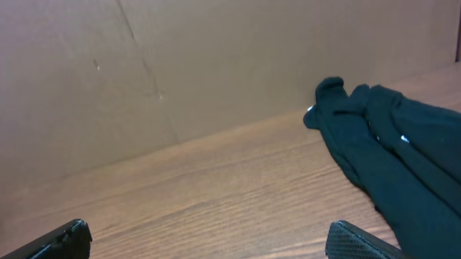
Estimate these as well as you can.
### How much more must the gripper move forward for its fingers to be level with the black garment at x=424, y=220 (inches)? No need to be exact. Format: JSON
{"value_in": 5}

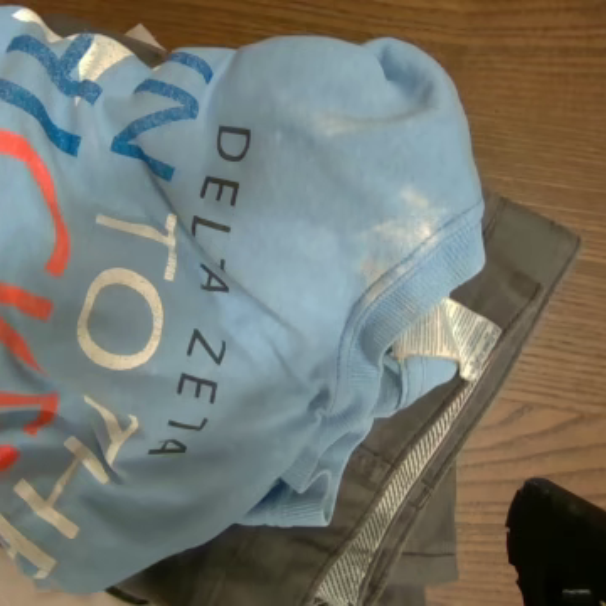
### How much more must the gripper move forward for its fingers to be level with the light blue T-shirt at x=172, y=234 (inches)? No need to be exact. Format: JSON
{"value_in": 5}

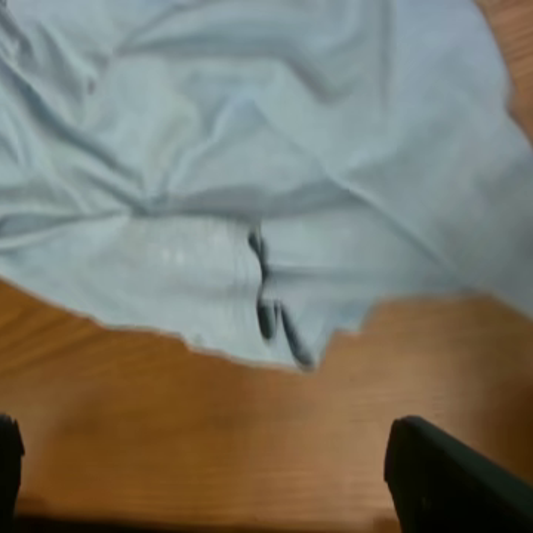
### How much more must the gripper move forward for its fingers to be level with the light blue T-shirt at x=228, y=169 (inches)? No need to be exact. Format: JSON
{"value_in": 9}

